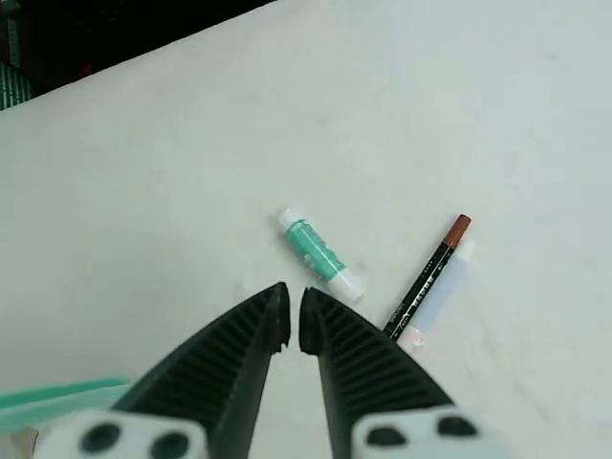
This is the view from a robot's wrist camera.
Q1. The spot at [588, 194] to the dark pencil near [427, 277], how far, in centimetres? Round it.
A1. about 12 centimetres

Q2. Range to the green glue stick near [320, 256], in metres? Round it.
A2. about 0.31 metres

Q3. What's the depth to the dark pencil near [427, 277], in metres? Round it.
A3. about 0.30 metres

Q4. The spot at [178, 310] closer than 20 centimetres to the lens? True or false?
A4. false

